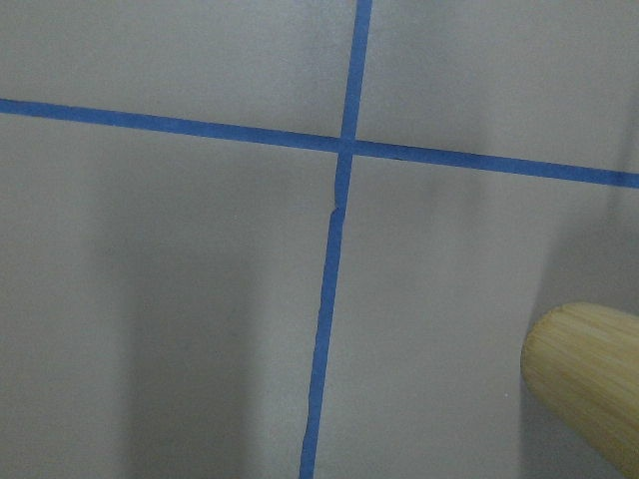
- depth to the spot at (x=22, y=296): 0.320 m
- range to the spot at (x=465, y=293): 0.324 m
- straight-line distance the spot at (x=22, y=296) to the spot at (x=127, y=303): 0.073 m
- viewer distance to the spot at (x=38, y=46): 0.311 m
- distance camera to the spot at (x=218, y=69): 0.313 m
- the spot at (x=7, y=55) z-depth: 0.311 m
- the spot at (x=463, y=324) camera distance: 0.325 m
